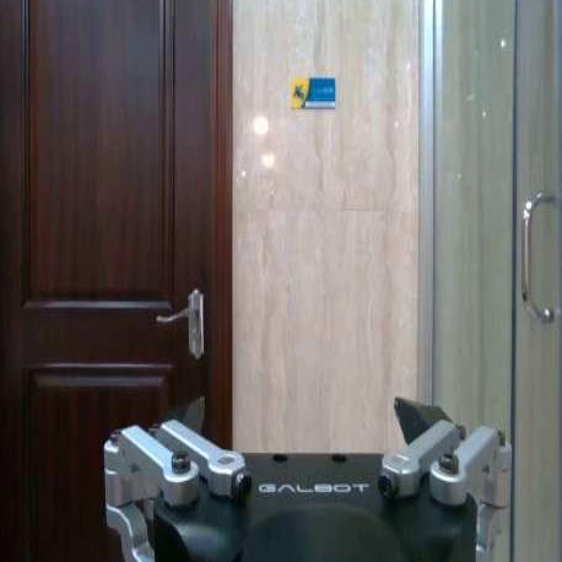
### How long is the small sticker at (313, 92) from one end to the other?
12.0 cm

